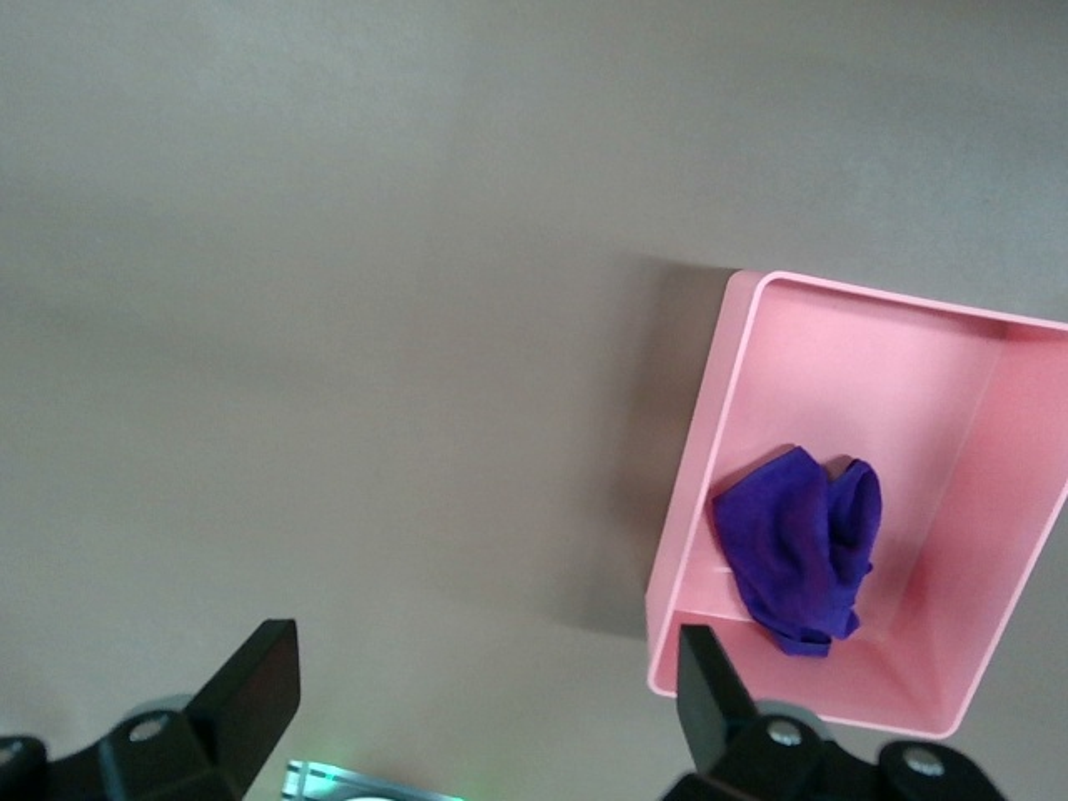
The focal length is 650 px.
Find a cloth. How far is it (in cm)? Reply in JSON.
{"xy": [795, 529], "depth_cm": 50.3}
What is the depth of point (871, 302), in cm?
49.1
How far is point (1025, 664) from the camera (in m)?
0.590
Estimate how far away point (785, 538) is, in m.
0.513
